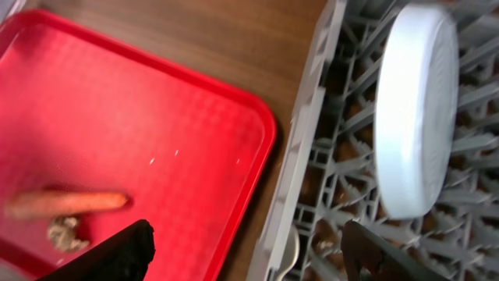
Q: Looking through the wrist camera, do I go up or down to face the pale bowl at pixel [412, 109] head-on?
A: up
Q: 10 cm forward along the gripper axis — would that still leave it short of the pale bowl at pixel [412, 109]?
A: no
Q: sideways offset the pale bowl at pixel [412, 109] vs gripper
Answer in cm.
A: right 10.3
